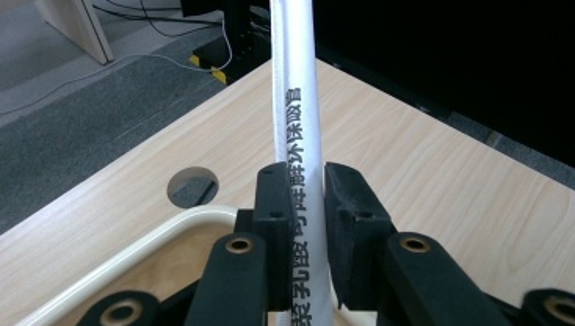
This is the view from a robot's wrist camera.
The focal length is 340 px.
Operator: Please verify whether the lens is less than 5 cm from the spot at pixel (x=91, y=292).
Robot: No.
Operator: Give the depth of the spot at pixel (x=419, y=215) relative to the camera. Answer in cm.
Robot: 31.9 cm.
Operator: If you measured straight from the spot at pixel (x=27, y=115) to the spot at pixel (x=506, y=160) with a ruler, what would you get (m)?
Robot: 1.581 m.
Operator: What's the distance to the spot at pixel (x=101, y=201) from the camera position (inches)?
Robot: 12.5 in.
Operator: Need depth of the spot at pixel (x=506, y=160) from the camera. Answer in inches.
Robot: 14.3 in.
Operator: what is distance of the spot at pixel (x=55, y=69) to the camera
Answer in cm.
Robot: 149.0 cm.
